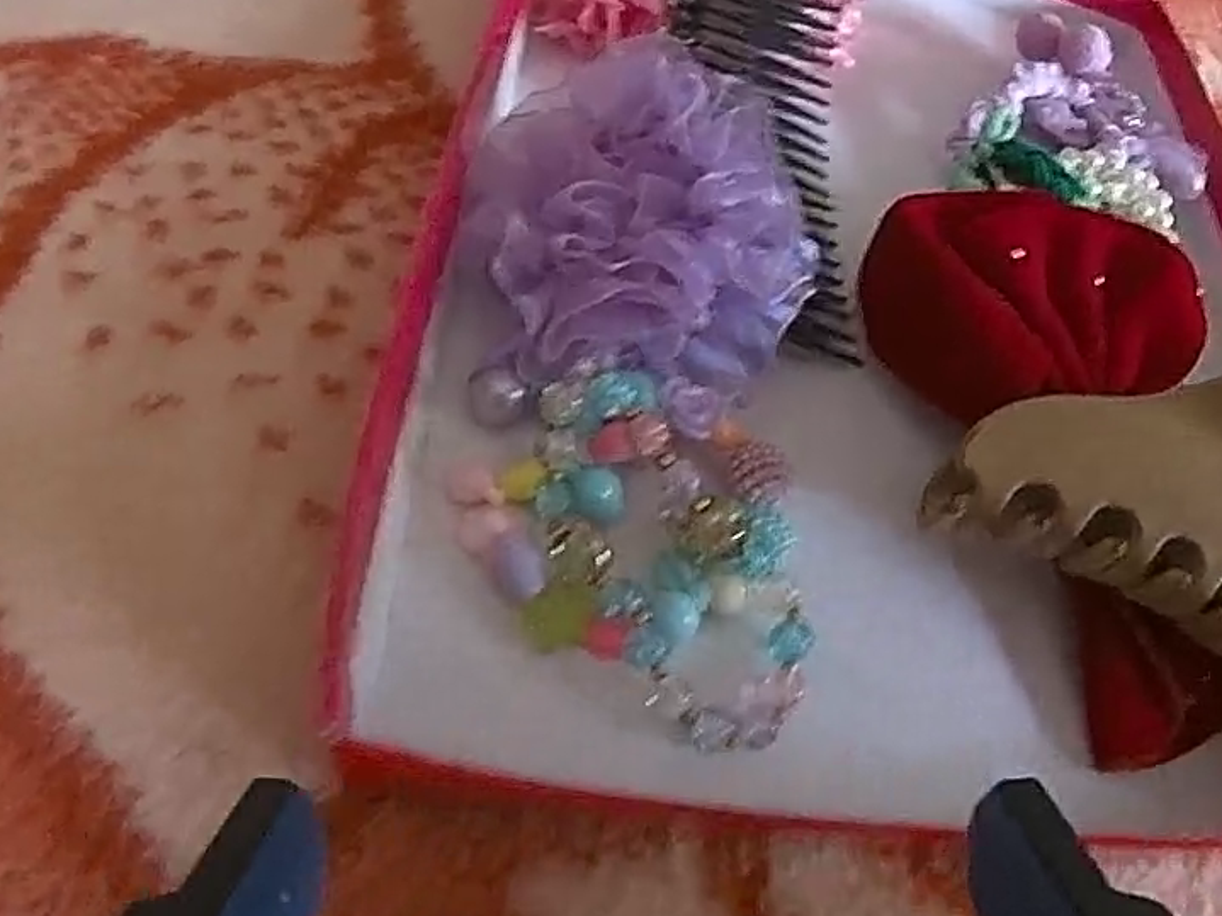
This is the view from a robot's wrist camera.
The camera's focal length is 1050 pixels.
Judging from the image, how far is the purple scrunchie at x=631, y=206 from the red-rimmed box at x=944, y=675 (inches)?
4.3 in
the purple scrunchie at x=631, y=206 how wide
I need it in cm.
6.0 cm
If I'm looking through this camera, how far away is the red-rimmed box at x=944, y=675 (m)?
0.195 m
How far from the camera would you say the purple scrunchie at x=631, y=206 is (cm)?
19.7 cm
